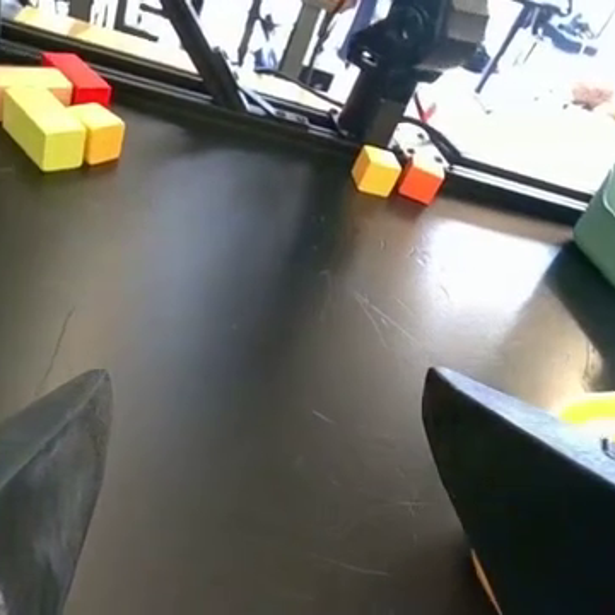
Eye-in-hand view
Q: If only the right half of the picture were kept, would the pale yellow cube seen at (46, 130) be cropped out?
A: yes
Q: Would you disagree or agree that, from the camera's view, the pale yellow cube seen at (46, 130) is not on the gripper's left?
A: disagree
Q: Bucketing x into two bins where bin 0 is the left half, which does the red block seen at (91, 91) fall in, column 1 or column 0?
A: column 0
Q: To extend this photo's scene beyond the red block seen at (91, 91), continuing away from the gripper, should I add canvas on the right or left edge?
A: left
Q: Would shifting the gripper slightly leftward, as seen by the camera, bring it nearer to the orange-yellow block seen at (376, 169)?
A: no
